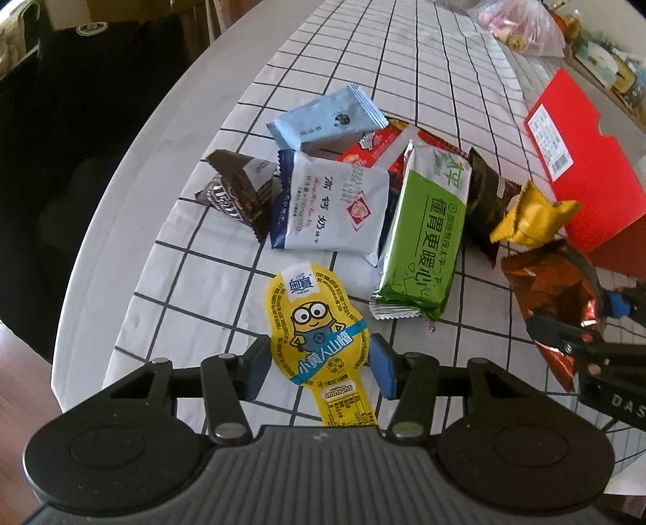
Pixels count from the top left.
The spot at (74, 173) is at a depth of 15in.
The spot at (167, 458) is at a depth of 2in.
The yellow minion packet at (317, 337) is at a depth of 6in.
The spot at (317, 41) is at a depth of 12in.
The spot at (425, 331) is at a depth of 7in.
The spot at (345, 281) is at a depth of 8in.
